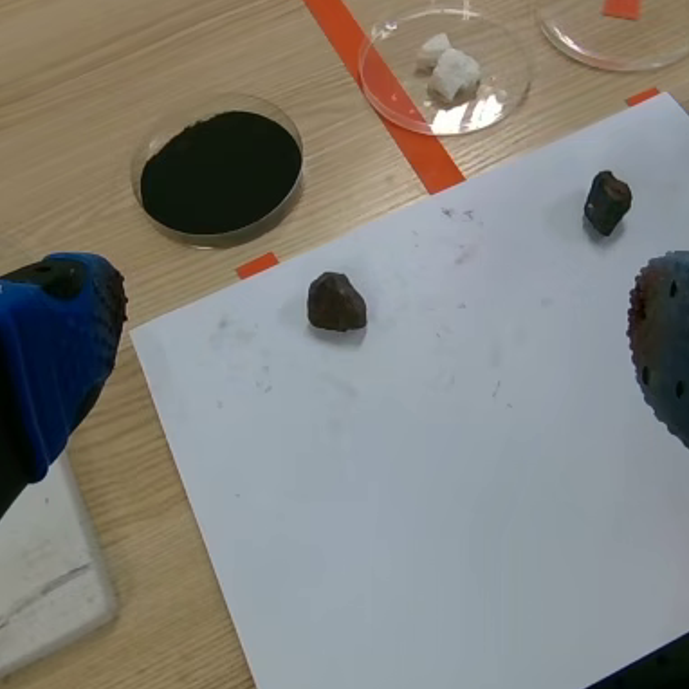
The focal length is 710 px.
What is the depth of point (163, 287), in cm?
34.1
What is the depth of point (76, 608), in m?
0.266
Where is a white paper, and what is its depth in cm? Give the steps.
Pixel: (455, 478)
Edges: (433, 198), (638, 657)
Size in the image = √((638 - 433)² + (657 - 198)²) = 503 px
Actual size ≈ 21.0 cm
Depth = focal length × actual size / size in the image = 710 × 21.0 / 503 = 29.6 cm
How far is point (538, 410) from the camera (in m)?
0.297
